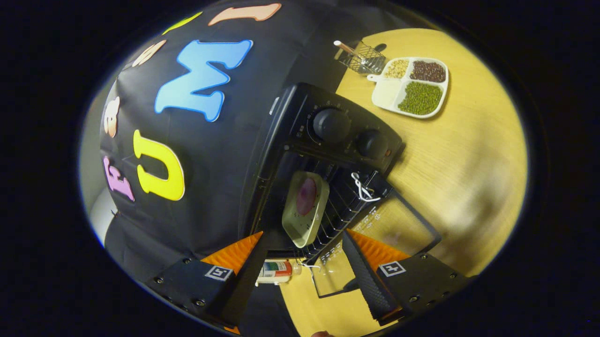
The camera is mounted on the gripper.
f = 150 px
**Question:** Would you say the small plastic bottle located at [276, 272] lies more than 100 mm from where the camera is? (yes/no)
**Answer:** Yes

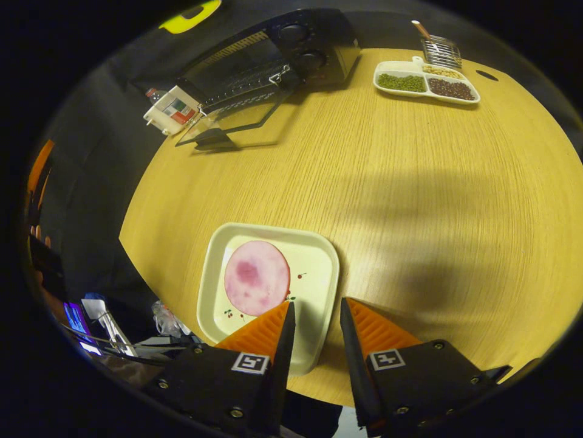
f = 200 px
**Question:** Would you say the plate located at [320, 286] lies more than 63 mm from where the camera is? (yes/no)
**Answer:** Yes

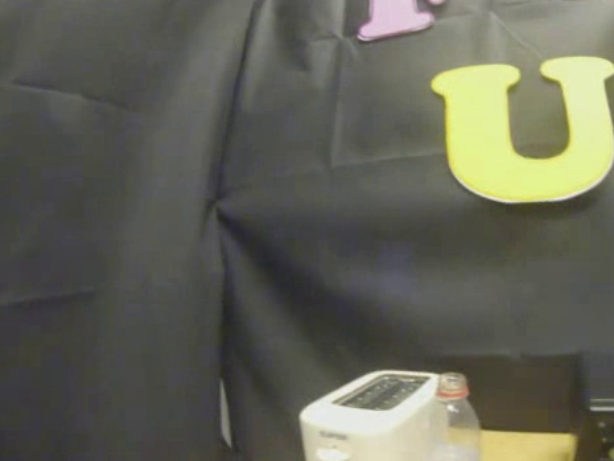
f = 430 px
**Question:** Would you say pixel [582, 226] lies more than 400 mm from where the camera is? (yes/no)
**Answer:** Yes

